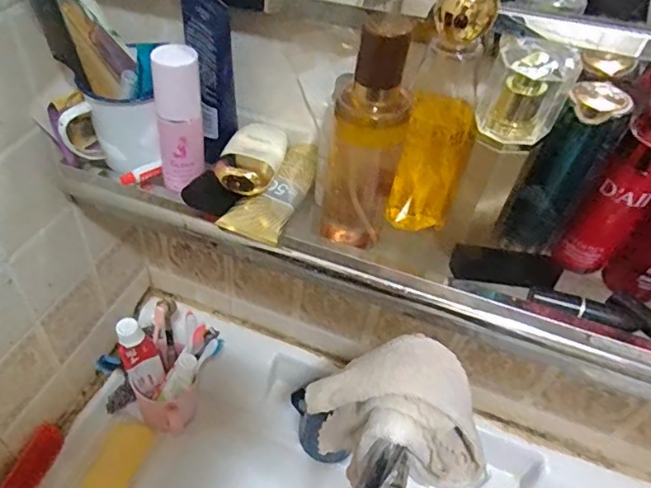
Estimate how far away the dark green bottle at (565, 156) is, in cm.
35.7
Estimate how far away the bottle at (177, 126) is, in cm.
42.1
